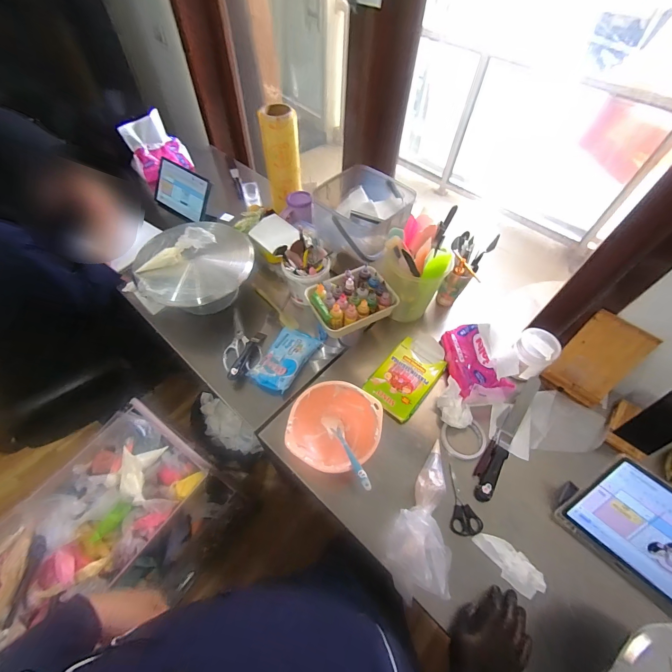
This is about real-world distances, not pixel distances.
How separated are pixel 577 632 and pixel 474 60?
2359 millimetres

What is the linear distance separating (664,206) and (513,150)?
5.500 ft

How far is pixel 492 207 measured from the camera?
2172 millimetres

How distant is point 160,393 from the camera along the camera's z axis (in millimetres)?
1271

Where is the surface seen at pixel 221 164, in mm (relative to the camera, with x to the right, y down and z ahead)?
(-494, -742, 1402)

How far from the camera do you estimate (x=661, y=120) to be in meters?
1.396

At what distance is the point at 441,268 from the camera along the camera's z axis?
0.717 metres

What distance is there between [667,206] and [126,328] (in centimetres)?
129.7

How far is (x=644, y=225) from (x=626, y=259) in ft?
0.218

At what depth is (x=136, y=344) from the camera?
3.246ft

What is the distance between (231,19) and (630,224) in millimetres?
1331

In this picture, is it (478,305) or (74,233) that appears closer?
(74,233)

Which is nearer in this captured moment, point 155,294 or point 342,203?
point 155,294

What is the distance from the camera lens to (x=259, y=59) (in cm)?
124.9

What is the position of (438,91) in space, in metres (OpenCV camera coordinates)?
(0.608, -1.453, 1.923)

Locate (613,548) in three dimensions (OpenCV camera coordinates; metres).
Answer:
(0.497, 0.382, 0.582)

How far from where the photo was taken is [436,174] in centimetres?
221.2

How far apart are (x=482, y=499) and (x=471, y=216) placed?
2.104 m

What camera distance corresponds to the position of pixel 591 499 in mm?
597

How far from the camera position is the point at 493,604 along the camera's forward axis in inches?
20.87

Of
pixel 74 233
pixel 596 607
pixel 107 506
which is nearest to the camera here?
pixel 596 607

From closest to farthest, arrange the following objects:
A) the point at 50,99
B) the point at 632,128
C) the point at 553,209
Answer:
the point at 50,99 → the point at 632,128 → the point at 553,209

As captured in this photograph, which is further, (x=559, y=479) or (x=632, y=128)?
(x=632, y=128)
